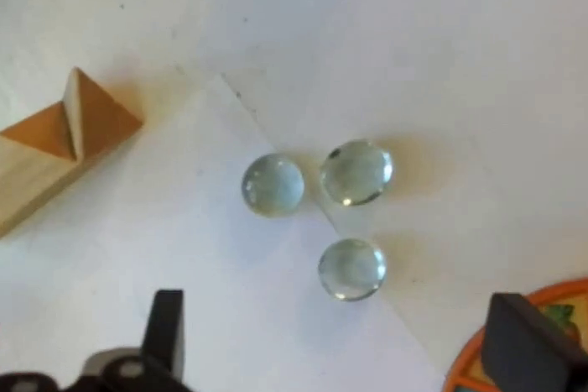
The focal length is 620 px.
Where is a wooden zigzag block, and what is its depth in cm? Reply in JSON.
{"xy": [33, 155], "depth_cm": 16.8}
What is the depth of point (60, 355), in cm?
20.7
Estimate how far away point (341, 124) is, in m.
0.17
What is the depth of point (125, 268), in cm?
19.5
